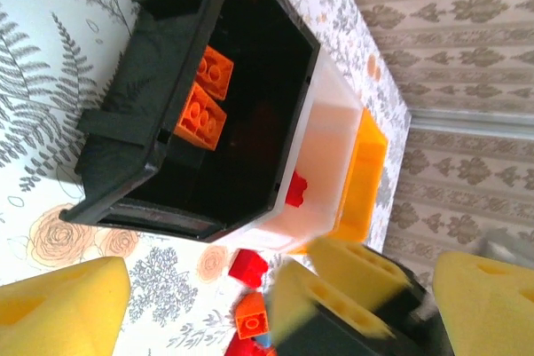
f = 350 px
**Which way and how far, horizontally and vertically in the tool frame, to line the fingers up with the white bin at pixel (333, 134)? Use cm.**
6.3 cm to the right / 8.6 cm down

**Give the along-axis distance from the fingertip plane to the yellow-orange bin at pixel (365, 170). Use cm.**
34.1 cm

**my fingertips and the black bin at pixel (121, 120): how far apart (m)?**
0.132 m

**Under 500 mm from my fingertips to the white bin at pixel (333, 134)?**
yes

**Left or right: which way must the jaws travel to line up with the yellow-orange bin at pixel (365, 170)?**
right

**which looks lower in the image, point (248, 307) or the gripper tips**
point (248, 307)

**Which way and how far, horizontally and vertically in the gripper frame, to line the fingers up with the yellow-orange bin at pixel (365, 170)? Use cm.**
12.1 cm to the right / 16.8 cm down

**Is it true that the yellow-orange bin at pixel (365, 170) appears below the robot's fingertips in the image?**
no

